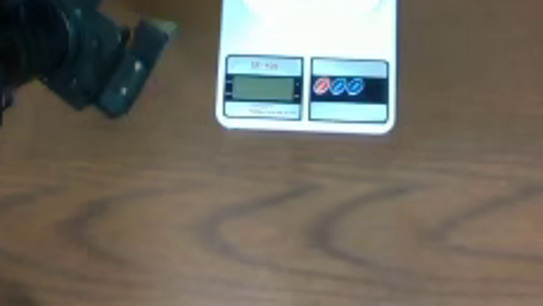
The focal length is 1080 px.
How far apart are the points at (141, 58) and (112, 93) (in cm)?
3.1
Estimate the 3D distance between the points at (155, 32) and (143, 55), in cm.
1.8
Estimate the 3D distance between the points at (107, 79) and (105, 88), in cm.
0.7
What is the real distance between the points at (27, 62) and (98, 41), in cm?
5.4
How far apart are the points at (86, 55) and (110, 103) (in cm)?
4.2
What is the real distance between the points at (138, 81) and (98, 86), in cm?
2.5
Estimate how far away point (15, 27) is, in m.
0.608
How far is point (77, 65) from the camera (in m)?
0.666
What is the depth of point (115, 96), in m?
0.686
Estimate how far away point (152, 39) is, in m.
0.670
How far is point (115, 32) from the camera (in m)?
0.647
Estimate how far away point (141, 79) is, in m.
0.674
